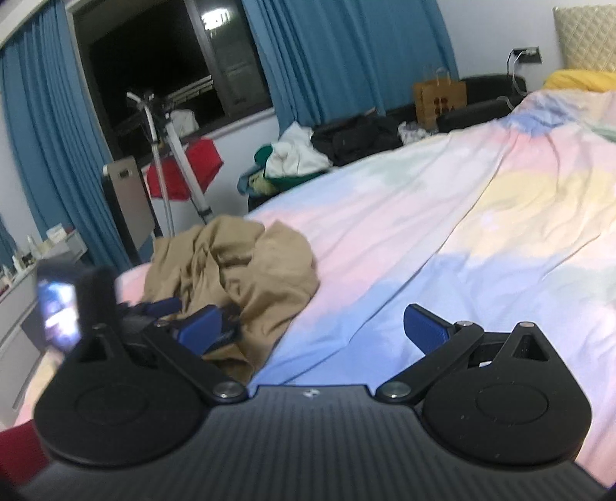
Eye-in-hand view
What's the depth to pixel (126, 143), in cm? 171.2 cm
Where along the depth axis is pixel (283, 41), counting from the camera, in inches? 52.7 in
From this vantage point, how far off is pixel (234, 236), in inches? 18.0 in
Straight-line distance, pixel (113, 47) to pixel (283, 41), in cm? 123.2 cm
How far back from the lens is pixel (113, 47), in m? 1.266 m
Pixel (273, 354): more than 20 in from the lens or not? no
